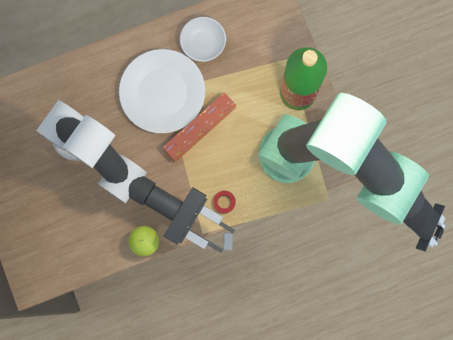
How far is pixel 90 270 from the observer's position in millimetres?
2055

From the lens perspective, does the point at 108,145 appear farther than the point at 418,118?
No

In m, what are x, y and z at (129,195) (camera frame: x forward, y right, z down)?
(1.953, -0.214, 0.057)

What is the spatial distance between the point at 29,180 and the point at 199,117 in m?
0.429

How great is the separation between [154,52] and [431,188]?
1.236 metres

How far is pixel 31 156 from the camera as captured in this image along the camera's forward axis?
2.095m

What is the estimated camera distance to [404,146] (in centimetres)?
295.7

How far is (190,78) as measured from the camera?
6.925 feet

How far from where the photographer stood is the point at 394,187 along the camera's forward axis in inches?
66.52

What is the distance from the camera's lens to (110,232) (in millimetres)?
2068

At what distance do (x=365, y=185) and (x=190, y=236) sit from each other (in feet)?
1.513

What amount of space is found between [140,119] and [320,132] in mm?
656

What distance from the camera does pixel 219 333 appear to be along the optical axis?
112.92 inches

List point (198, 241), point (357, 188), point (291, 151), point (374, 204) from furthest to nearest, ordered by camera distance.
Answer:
point (357, 188), point (198, 241), point (291, 151), point (374, 204)

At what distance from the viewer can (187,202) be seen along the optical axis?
195.3cm

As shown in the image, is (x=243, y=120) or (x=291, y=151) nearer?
(x=291, y=151)

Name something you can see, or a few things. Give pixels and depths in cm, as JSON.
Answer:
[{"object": "bottle", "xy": [303, 78], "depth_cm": 185.8}, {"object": "plate", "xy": [162, 91], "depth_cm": 211.3}]

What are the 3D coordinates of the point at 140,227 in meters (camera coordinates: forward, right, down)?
(2.021, -0.197, 0.132)
